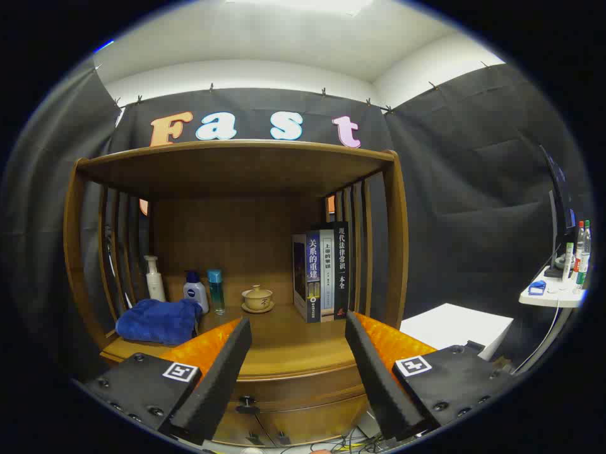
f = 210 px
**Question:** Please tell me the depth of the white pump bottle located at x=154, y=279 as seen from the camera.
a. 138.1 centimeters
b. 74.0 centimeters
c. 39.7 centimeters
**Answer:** c

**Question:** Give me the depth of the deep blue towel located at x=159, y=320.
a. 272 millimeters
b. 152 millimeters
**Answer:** a

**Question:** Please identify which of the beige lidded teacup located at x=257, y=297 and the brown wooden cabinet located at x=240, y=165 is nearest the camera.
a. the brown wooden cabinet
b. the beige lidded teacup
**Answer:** a

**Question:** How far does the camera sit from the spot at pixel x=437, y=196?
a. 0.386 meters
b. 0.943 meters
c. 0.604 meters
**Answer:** b

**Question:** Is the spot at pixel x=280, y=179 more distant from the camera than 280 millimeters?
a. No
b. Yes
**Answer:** b

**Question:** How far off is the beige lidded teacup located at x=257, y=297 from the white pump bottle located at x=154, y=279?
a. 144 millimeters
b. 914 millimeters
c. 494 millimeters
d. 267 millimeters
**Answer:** d

